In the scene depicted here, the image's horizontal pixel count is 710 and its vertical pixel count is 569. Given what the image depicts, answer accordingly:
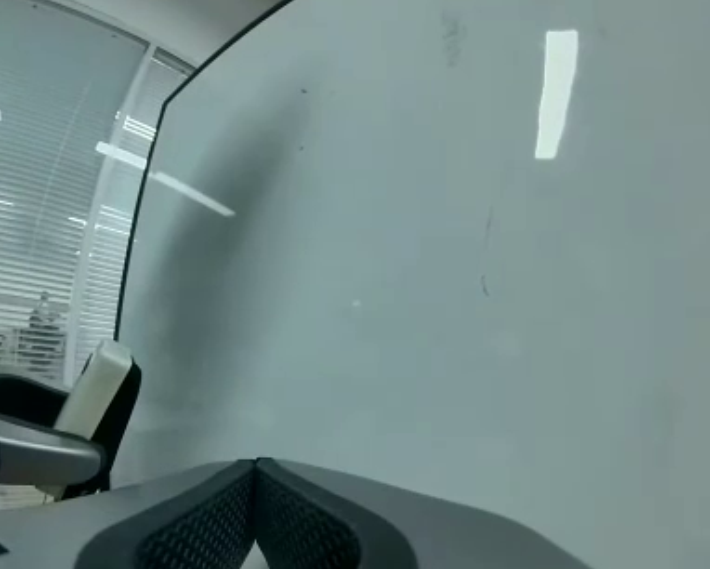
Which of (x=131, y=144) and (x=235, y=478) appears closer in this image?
(x=235, y=478)

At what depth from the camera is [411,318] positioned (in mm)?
181

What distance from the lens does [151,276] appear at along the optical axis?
1.220 ft

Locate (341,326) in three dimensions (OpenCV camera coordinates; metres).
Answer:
(-0.009, 0.030, 0.202)

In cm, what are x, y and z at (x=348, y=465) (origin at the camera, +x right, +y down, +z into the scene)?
(0.2, 12.4, 17.4)

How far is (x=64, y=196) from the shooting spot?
1.869ft

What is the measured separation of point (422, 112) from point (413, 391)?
19.6cm

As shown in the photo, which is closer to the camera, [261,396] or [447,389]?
[447,389]

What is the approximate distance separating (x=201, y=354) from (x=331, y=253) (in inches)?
7.36

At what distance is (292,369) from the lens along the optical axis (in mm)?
212

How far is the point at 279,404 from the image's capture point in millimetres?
210

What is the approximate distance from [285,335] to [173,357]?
19.2 cm

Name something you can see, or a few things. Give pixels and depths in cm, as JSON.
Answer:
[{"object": "eraser", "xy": [97, 387], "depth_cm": 11.2}]

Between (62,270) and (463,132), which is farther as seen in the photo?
(62,270)

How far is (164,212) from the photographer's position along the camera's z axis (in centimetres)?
38.9

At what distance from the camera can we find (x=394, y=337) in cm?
18.3

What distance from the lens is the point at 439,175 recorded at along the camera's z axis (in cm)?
19.1

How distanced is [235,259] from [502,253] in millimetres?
234
